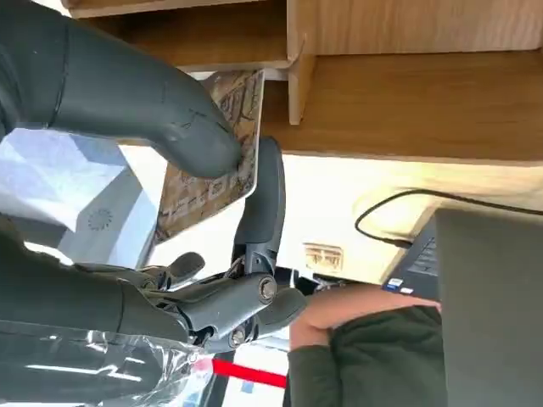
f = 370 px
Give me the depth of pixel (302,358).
874 mm

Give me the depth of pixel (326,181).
403 mm

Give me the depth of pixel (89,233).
1215 mm

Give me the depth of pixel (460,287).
333 mm

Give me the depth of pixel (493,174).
343 mm

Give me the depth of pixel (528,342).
301 mm

